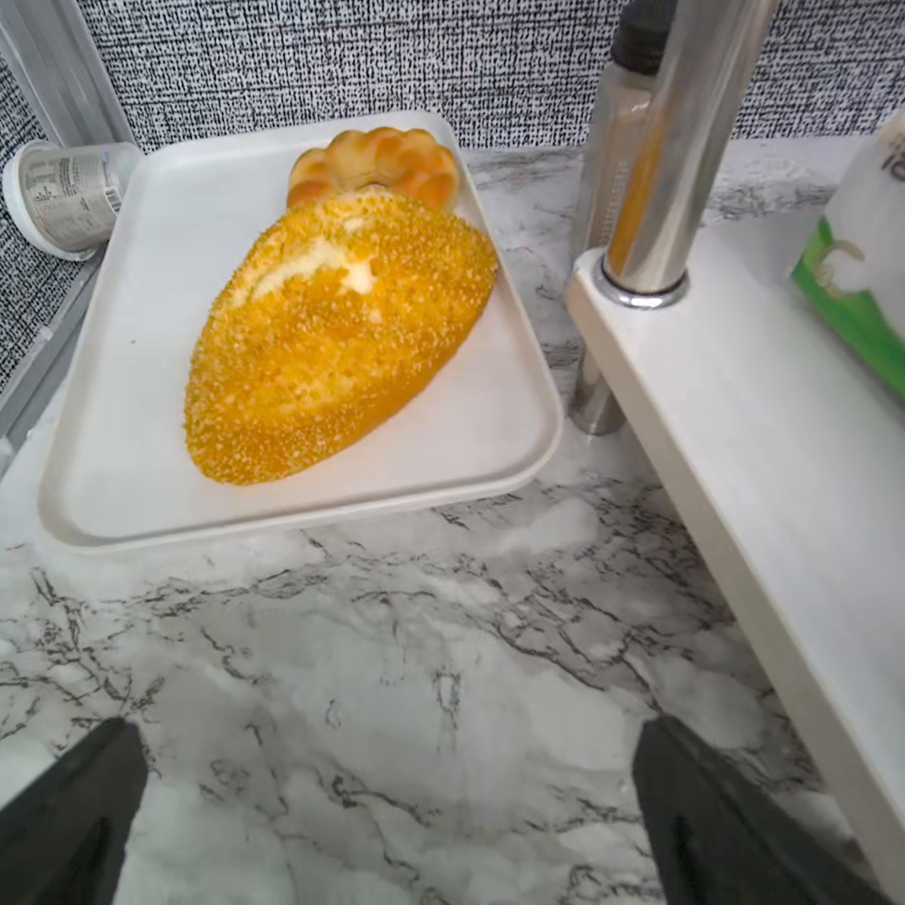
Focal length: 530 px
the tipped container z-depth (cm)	34
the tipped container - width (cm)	7
